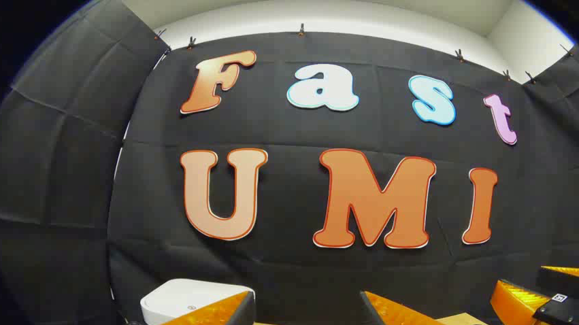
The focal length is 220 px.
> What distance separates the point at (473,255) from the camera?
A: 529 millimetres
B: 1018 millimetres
A
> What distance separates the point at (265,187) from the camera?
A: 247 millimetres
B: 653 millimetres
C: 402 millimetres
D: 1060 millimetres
B
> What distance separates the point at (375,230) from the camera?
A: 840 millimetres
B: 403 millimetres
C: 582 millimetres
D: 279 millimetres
C
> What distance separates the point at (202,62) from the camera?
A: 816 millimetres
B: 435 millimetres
A
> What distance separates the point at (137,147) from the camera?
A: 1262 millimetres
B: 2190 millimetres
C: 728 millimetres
C
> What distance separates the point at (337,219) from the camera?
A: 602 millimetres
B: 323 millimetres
A
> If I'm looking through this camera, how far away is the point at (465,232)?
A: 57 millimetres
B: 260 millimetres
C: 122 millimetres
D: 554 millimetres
D
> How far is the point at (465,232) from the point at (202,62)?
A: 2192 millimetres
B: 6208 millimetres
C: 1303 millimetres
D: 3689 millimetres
C
